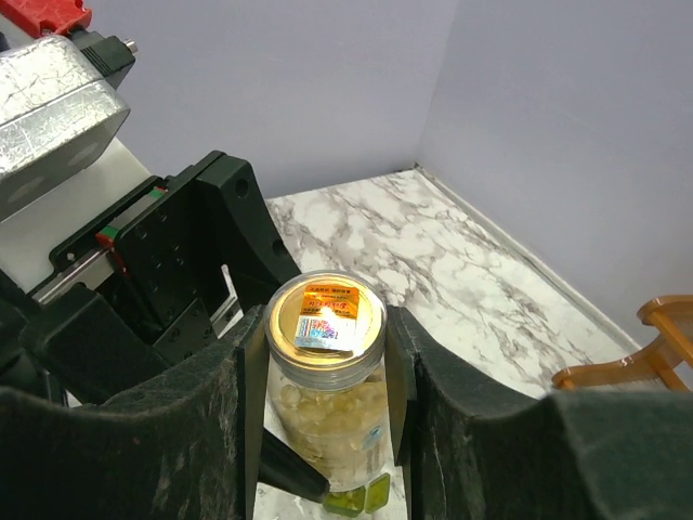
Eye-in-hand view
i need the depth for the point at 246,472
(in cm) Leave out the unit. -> 10.8
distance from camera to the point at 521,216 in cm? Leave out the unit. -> 78.7
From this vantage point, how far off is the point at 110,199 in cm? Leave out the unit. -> 15.0
